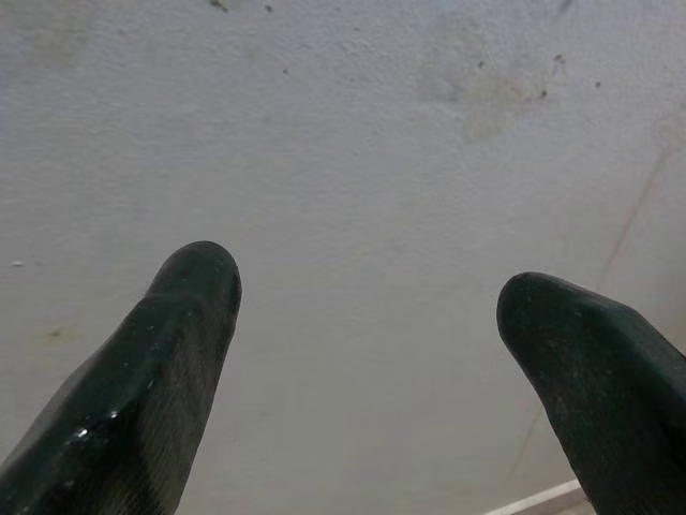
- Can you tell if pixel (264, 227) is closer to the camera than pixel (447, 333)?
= yes
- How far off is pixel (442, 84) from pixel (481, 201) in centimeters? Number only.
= 11.1
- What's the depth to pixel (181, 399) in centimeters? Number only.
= 6.8
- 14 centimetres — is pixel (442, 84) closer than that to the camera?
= no
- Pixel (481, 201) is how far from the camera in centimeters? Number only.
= 36.8
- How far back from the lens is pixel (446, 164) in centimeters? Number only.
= 33.6
